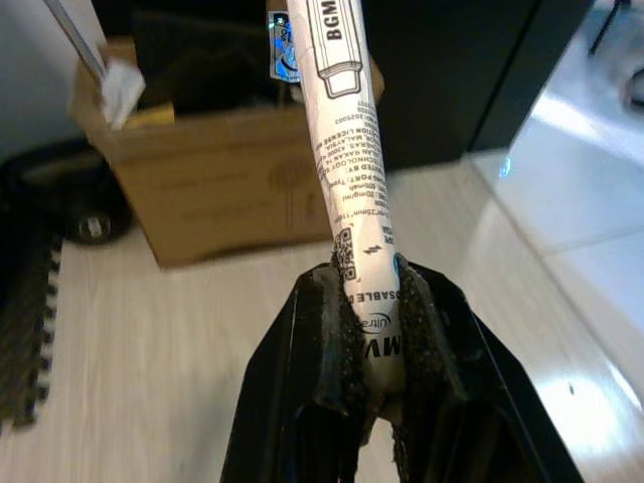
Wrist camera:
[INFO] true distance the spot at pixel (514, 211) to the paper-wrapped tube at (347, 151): 108.0 centimeters
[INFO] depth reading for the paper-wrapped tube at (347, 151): 9.9 centimeters
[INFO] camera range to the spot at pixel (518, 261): 96.0 centimeters
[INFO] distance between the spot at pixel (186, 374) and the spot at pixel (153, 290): 20.5 centimeters
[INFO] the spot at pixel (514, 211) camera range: 105.5 centimeters
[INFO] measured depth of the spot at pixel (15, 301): 80.8 centimeters
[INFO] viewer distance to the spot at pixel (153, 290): 86.3 centimeters
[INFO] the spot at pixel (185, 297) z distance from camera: 85.6 centimeters
